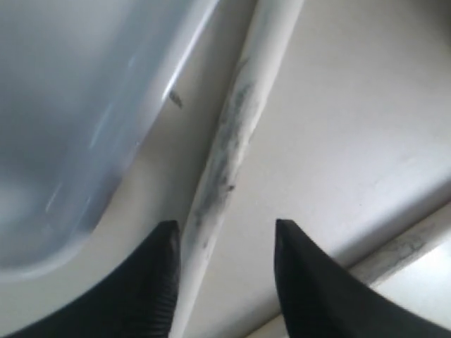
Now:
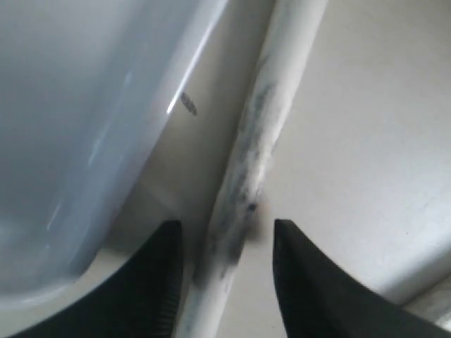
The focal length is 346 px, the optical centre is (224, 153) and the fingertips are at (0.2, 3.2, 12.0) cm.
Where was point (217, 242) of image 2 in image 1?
[200, 217]
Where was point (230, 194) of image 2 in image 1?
[212, 177]
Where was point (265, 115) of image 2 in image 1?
[244, 110]
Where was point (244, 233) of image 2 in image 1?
[224, 209]
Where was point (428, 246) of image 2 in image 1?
[377, 214]
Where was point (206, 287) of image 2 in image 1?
[190, 256]
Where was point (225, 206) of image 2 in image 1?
[207, 187]
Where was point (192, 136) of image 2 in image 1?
[179, 125]
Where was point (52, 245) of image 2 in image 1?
[52, 224]
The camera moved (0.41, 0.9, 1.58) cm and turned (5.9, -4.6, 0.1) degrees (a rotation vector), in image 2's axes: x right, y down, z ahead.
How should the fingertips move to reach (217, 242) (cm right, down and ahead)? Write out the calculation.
Same point in image 1: (200, 217)
Lens distortion: small
Corrected for the turn = (200, 217) rotated by (-5.9, 4.6, -0.1) degrees = (228, 255)
Parallax in y = 255 - 242 = 13 px
Pixels from centre = 255 - 153 = 102 px
Depth = (focal length × move down - pixels from centre × move ahead) / parallax = (346 × 0.9 - 102 × 1.58) / 13 = (311.4 - 161.16) / 13 = 150.24 / 13 = 11.6 cm
Right of the camera = (x - centre x) × depth / focal length = (217 - 224) × 11.6 / 346 = -0.2 cm
Down from the camera = (y - centre y) × depth / focal length = (242 - 153) × 11.6 / 346 = 3.0 cm
From the fingertips = (right, down, depth) - fingertips = (-0.2, 3.0, 11.6) - (0.2, 3.2, 12.0) = (-0.4, -0.2, -0.4) cm
Between the fingers? yes
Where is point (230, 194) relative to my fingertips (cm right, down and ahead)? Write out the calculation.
Same point in image 1: (212, 177)
Lens distortion: small
Corrected for the turn = (212, 177) rotated by (-5.9, 4.6, -0.1) degrees = (240, 213)
Parallax in y = 213 - 194 = 19 px
Pixels from centre = 213 - 153 = 60 px
Depth = (focal length × move down - pixels from centre × move ahead) / parallax = (346 × 0.9 - 60 × 1.58) / 19 = (311.4 - 94.8) / 19 = 216.6 / 19 = 11.4 cm
Right of the camera = (x - centre x) × depth / focal length = (230 - 224) × 11.4 / 346 = 0.2 cm
Down from the camera = (y - centre y) × depth / focal length = (194 - 153) × 11.4 / 346 = 1.4 cm
From the fingertips = (right, down, depth) - fingertips = (0.2, 1.4, 11.4) - (0.2, 3.2, 12.0) = (0.0, -1.8, -0.6) cm
Between the fingers? no
